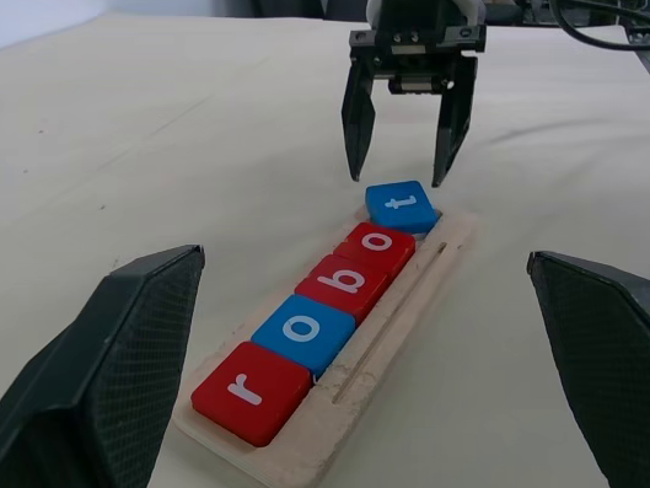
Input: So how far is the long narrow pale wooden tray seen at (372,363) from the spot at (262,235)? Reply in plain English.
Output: As the crow flies, the long narrow pale wooden tray seen at (372,363) to the spot at (262,235) is 12.0cm.
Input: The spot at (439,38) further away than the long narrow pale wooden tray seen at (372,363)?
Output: Yes
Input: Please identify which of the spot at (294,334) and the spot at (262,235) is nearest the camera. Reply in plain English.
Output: In the depth comparison of the spot at (294,334) and the spot at (262,235), the closer one is the spot at (294,334).
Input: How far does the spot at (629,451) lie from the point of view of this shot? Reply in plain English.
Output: From the viewpoint of this photo, the spot at (629,451) is 7.0cm away.
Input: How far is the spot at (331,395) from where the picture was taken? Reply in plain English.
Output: The distance between the lens and the spot at (331,395) is 17.9cm.
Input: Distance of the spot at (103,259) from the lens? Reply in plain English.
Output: From where the picture was taken, the spot at (103,259) is about 26.9cm away.
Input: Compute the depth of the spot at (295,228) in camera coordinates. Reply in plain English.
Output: The photo places the spot at (295,228) at a depth of 28.9cm.
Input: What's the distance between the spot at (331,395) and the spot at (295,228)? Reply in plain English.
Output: The spot at (331,395) and the spot at (295,228) sit about 12.9cm from each other.
